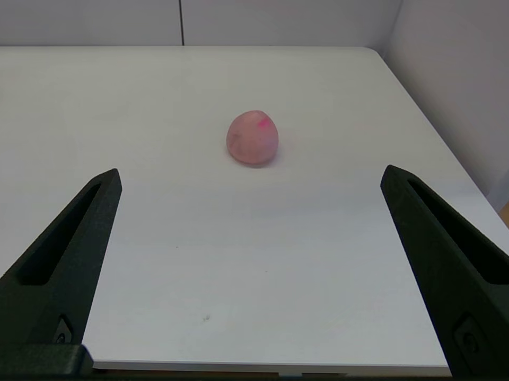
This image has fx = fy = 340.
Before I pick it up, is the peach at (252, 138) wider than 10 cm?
no
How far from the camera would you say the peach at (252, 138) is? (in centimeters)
The depth is 37.2 cm.
